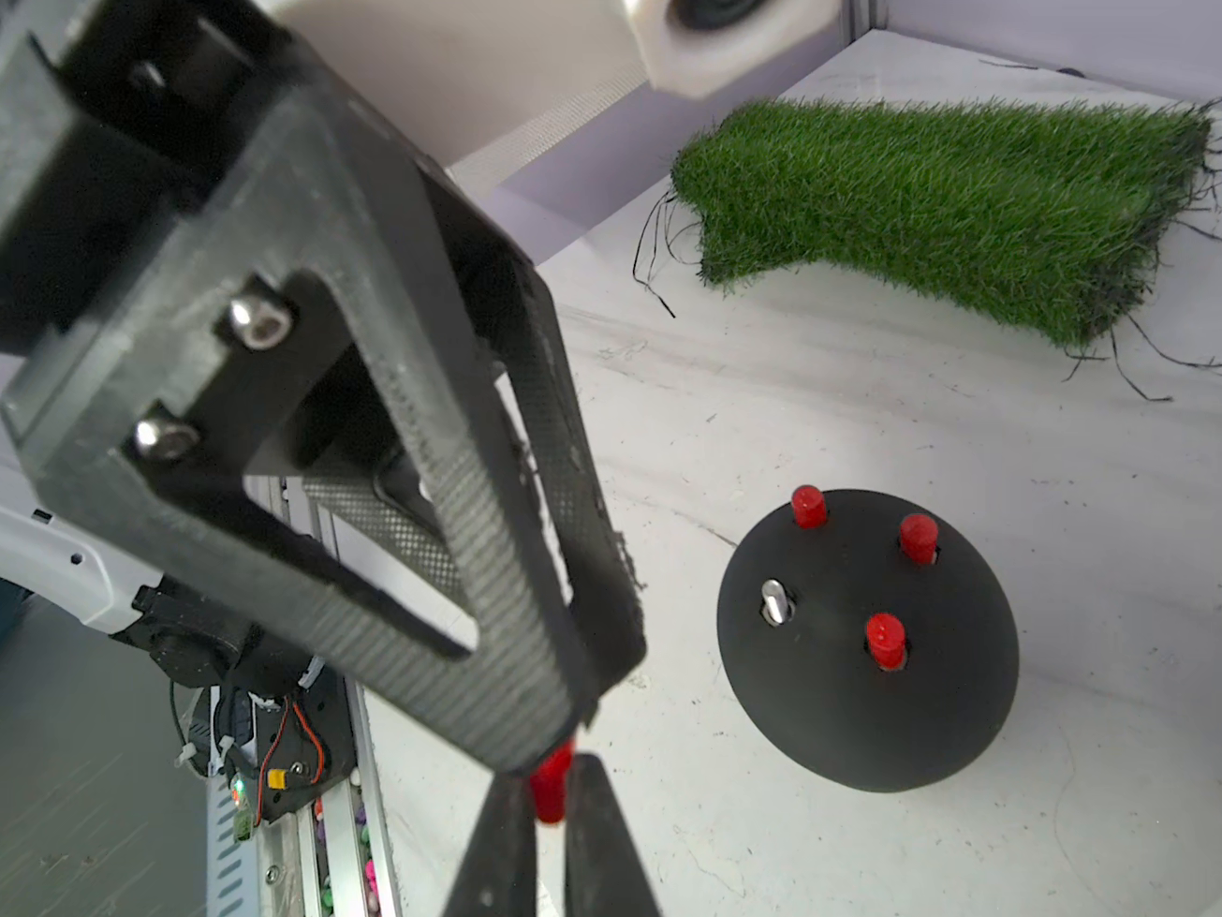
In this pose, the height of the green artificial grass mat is 7 centimeters.
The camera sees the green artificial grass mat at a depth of 37 centimeters.
